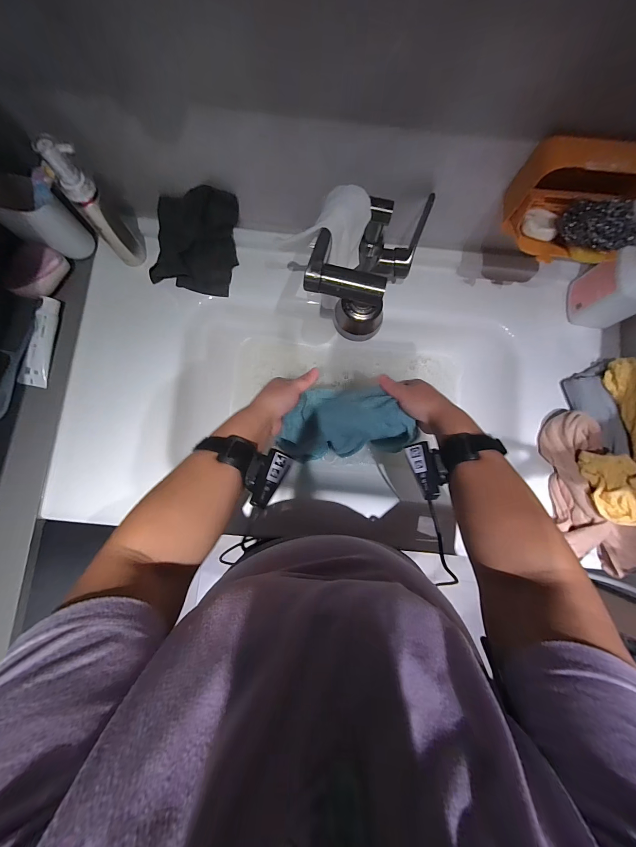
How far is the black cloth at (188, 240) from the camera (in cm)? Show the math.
Edges: (204, 184), (204, 295)
Physical size ≈ 17.7 cm
Apparent size = 295 - 184 = 111 px
Focal length ≈ 300 px
Depth = focal length * physical size / apparent size = 300 * 17.7 / 111 = 47.8 cm
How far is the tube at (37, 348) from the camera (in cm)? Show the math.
Edges: (48, 297), (31, 387)
Physical size ≈ 14.4 cm
Apparent size = sqrt((48 - 31)^2 + (387 - 297)^2) = 92 px
Depth = focal length * physical size / apparent size = 300 * 14.4 / 92 = 47.0 cm
